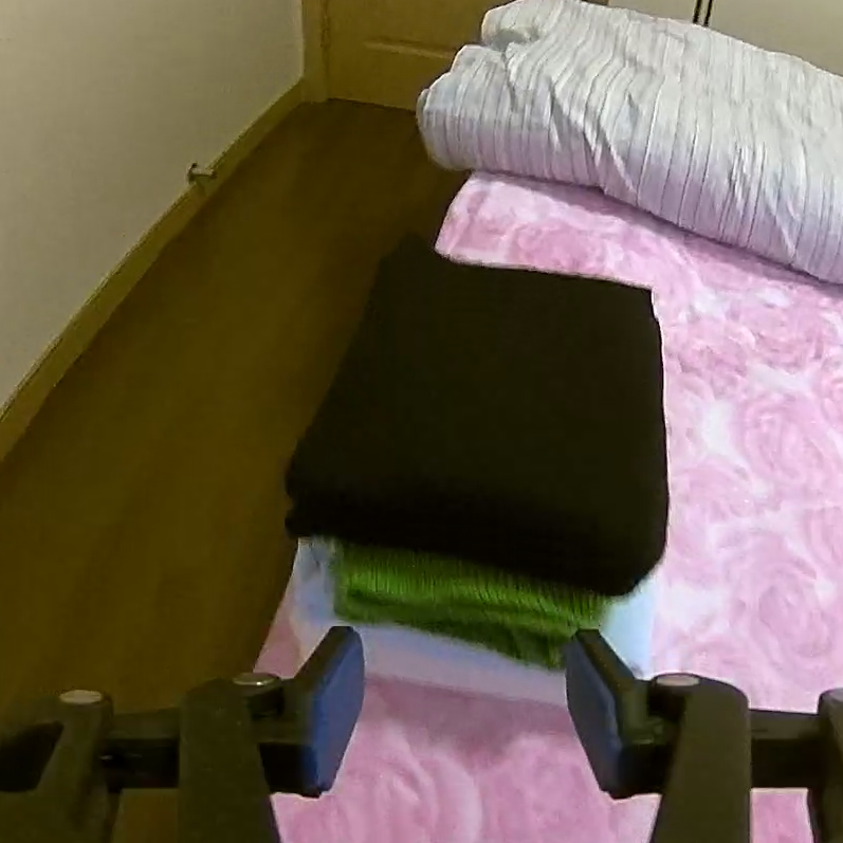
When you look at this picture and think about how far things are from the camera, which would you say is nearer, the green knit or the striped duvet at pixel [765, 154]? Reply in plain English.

The closer one is the green knit.

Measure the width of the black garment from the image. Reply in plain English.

Around 0.205 meters across.

